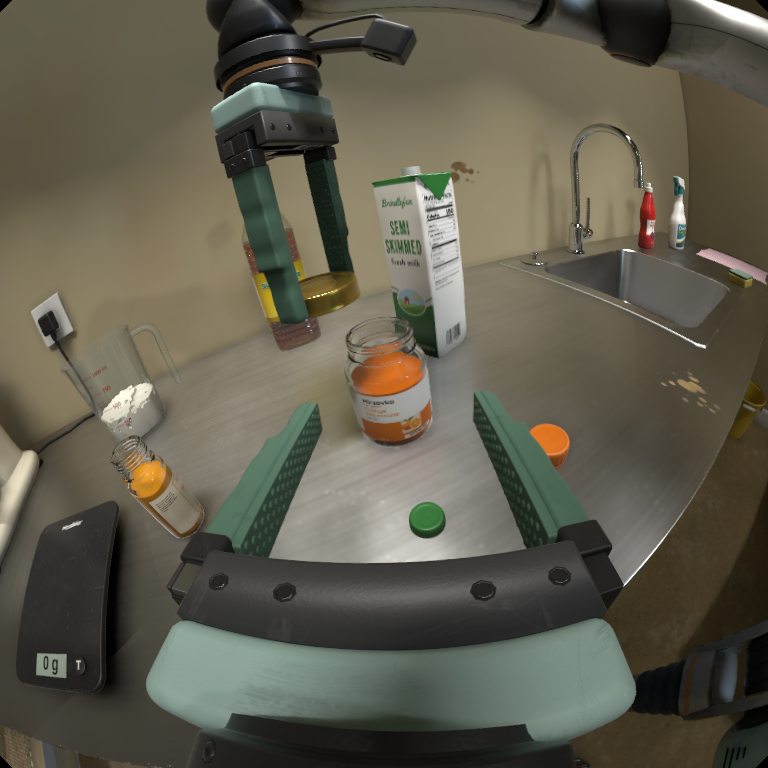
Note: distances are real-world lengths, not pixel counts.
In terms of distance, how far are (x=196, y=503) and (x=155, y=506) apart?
46 mm

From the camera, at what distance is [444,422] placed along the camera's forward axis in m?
0.308

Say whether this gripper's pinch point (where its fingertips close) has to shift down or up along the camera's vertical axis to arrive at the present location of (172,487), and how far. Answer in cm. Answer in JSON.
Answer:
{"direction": "down", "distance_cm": 7.1}

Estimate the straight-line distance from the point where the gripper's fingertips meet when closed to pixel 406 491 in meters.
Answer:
0.111

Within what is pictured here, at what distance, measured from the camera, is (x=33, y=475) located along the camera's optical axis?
31.2cm

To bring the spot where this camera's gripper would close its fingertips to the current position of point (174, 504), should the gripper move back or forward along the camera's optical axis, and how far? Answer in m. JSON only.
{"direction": "forward", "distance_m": 0.049}

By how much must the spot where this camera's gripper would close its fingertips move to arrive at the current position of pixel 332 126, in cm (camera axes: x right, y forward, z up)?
(-4.2, 0.5, 19.4)

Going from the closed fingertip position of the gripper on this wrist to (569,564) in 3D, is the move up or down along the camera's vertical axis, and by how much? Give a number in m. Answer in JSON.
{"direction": "down", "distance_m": 0.021}

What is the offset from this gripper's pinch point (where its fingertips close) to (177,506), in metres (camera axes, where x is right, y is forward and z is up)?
(-0.181, 0.052, -0.089)

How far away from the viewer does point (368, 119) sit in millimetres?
458

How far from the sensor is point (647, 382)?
11.36 inches

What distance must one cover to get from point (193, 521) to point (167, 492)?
42 millimetres

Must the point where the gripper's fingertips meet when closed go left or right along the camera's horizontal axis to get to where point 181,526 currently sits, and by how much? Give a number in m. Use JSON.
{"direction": "left", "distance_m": 0.184}

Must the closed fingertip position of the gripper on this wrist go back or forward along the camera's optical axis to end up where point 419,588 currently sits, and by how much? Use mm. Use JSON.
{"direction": "back", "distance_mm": 117}

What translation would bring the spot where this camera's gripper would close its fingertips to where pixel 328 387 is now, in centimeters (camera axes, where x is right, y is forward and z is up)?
(-7.5, 22.6, 1.0)

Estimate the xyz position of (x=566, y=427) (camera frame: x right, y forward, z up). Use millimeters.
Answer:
(172, 269, -41)

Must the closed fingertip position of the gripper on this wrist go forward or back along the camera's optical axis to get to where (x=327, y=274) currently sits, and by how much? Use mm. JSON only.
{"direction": "forward", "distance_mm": 71}

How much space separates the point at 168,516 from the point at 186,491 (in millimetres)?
30

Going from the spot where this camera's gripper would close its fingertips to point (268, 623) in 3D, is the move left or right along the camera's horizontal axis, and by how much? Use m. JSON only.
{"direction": "left", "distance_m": 0.027}

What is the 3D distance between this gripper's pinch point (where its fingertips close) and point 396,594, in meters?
0.120
